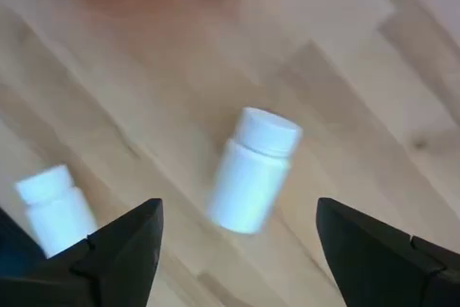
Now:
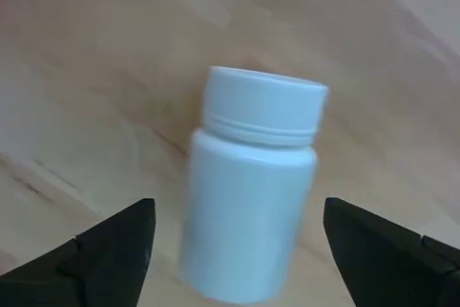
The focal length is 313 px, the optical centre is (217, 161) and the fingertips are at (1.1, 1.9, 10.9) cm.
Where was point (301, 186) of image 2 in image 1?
[277, 177]
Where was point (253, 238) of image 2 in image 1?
[249, 199]
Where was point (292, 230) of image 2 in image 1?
[270, 201]
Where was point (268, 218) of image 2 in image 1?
[258, 190]
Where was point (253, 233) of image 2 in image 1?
[249, 196]
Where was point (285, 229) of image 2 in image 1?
[266, 198]
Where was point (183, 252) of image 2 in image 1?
[211, 201]
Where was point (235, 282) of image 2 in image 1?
[236, 220]
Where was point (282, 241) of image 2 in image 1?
[263, 204]
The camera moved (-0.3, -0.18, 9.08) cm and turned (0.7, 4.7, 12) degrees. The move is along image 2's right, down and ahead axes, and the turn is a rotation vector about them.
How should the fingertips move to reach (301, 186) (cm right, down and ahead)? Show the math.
In image 1: (277, 177)
Lens distortion: small
Without the rotation = (277, 177) rotated by (-0.7, -4.7, -12) degrees = (253, 171)
Shift in x = 253 - 301 = -48 px
Pixels from centre = 253 - 217 = 36 px
Depth = (focal length * move right - pixels from centre * move ahead) / shift = (313 * (-0.3) - 36 * 9.08) / (-48) = (-93.9 - 326.88) / (-48) = -420.78 / (-48) = 8.8 cm
Right of the camera = (x - centre x) * depth / focal length = (301 - 217) * 8.8 / 313 = 2.4 cm
Down from the camera = (y - centre y) * depth / focal length = (186 - 161) * 8.8 / 313 = 0.7 cm
From the fingertips = (right, down, depth) - fingertips = (2.4, 0.7, 8.8) - (1.1, 1.9, 10.9) = (1.3, -1.2, -2.1) cm
If I closed now, would that point be between the fingertips? no
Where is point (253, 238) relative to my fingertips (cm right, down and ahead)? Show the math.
In image 1: (249, 199)
Lens distortion: small
Without the rotation = (249, 199) rotated by (-0.7, -4.7, -12) degrees = (231, 198)
Shift in y = 198 - 238 = -40 px
Pixels from centre = 198 - 161 = 37 px
Depth = (focal length * move down - pixels from centre * move ahead) / shift = (313 * (-0.18) - 37 * 9.08) / (-40) = (-56.34 - 335.96) / (-40) = -392.3 / (-40) = 9.8 cm
Right of the camera = (x - centre x) * depth / focal length = (253 - 217) * 9.8 / 313 = 1.1 cm
Down from the camera = (y - centre y) * depth / focal length = (238 - 161) * 9.8 / 313 = 2.4 cm
From the fingertips = (right, down, depth) - fingertips = (1.1, 2.4, 9.8) - (1.1, 1.9, 10.9) = (0.0, 0.5, -1.1) cm
If I closed now, would that point be between the fingertips? yes
